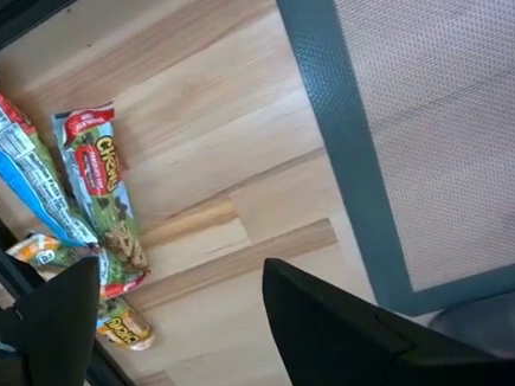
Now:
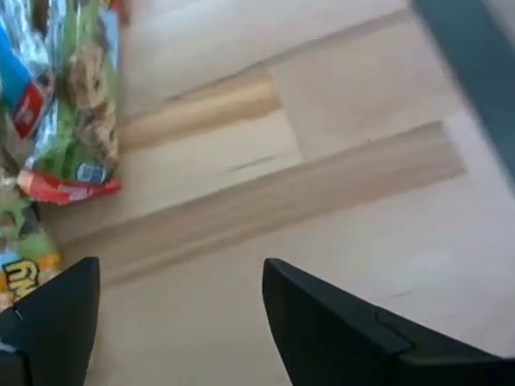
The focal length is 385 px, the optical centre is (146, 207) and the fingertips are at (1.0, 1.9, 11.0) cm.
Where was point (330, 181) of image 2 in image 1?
[266, 252]
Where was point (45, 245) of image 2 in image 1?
[121, 310]
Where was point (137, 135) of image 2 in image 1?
[152, 239]
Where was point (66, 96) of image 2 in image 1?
[110, 249]
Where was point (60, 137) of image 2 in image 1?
[114, 270]
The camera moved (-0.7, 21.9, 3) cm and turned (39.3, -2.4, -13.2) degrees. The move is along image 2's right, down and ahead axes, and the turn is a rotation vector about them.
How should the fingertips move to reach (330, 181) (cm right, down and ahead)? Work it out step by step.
In image 1: (266, 252)
Lens distortion: small
Without the rotation = (266, 252) rotated by (-39.3, 2.4, 13.2) degrees = (285, 659)
Shift in y = 659 - 181 = 478 px
Pixels from centre = 659 - 207 = 452 px
Depth = (focal length * move down - pixels from centre * move ahead) / shift = (385 * 21.9 - 452 * 3) / 478 = (8431.5 - 1356) / 478 = 7075.5 / 478 = 14.8 cm
Right of the camera = (x - centre x) * depth / focal length = (330 - 146) * 14.8 / 385 = 7.1 cm
Down from the camera = (y - centre y) * depth / focal length = (181 - 207) * 14.8 / 385 = -1.0 cm
Offset = (right, down, depth) - fingertips = (7.1, -1.0, 14.8) - (1.0, 1.9, 11.0) = (6.1, -2.9, 3.8) cm
If I closed now, would that point be between the fingertips? no
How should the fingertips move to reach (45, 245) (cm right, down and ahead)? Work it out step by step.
In image 1: (121, 310)
Lens distortion: small
Without the rotation = (121, 310) rotated by (-39.3, 2.4, 13.2) degrees = (45, 720)
Shift in y = 720 - 245 = 475 px
Pixels from centre = 720 - 207 = 513 px
Depth = (focal length * move down - pixels from centre * move ahead) / shift = (385 * 21.9 - 513 * 3) / 475 = (8431.5 - 1539) / 475 = 6892.5 / 475 = 14.5 cm
Right of the camera = (x - centre x) * depth / focal length = (45 - 146) * 14.5 / 385 = -3.8 cm
Down from the camera = (y - centre y) * depth / focal length = (245 - 207) * 14.5 / 385 = 1.4 cm
Offset = (right, down, depth) - fingertips = (-3.8, 1.4, 14.5) - (1.0, 1.9, 11.0) = (-4.8, -0.5, 3.5) cm
If I closed now, would that point be between the fingertips? no
